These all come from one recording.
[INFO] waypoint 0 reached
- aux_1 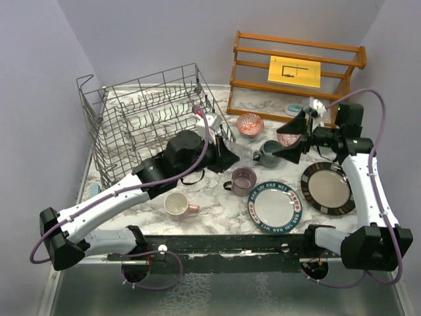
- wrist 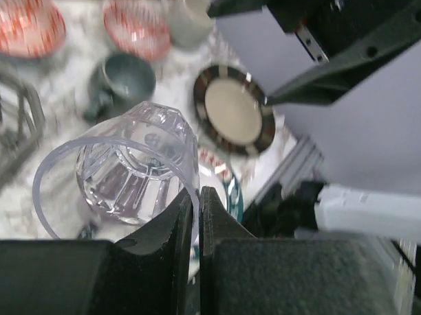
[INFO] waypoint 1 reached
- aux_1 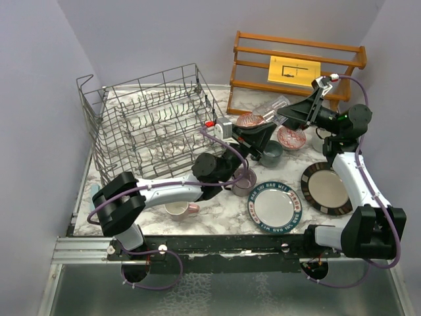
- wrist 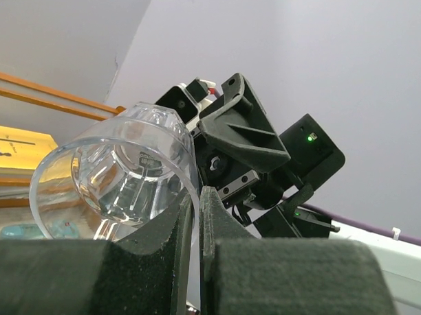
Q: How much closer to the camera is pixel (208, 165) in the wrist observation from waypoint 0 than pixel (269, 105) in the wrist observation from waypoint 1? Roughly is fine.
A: 3 inches
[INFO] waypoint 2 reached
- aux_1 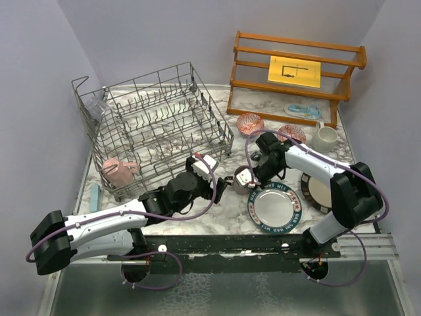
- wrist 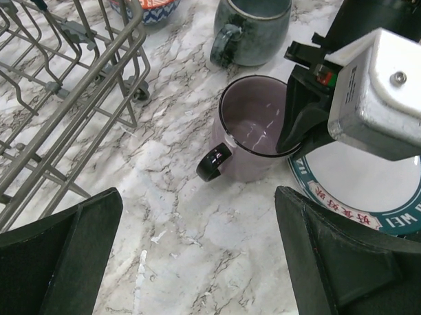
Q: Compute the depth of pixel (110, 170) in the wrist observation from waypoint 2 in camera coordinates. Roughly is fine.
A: 12 inches
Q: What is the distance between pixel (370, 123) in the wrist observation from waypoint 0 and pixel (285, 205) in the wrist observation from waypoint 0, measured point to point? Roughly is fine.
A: 13 inches
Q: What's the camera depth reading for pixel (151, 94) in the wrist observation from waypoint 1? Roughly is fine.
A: 28 inches
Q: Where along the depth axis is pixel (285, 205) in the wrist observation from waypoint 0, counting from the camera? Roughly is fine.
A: 18 inches
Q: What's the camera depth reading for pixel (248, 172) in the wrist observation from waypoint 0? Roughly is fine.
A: 23 inches
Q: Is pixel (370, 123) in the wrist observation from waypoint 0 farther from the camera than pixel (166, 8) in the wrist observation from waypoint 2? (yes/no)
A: Yes
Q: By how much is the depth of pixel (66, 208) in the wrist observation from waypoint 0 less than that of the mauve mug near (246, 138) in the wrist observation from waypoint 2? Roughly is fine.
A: 7 inches
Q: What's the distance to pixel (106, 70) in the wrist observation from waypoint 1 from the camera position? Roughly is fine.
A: 29 inches
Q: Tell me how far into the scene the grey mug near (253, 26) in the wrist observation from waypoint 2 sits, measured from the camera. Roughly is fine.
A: 12 inches
